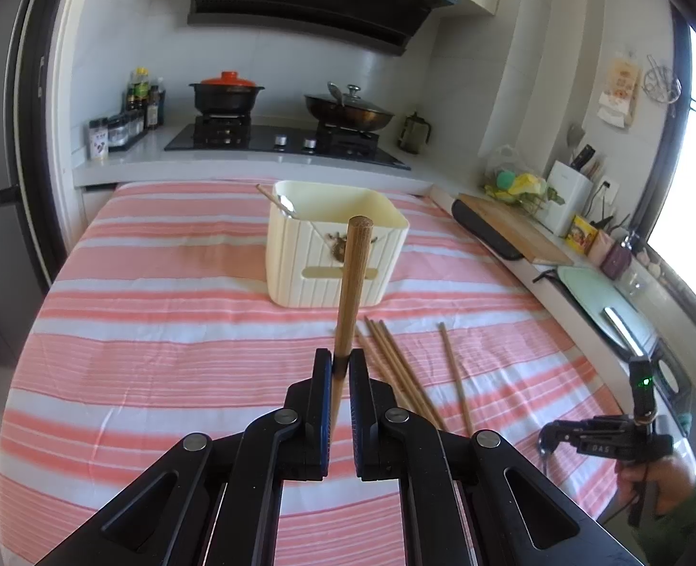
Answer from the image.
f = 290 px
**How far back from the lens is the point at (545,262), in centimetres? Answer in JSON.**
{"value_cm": 55.8}

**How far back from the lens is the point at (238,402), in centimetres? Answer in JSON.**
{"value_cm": 25.5}

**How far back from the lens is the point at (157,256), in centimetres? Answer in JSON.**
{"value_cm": 37.8}

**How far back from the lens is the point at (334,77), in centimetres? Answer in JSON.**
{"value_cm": 104.8}

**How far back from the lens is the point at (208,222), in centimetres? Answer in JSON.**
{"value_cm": 48.2}

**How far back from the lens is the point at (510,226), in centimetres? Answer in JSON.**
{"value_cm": 65.9}

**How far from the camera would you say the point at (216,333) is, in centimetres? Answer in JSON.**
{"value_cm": 31.1}

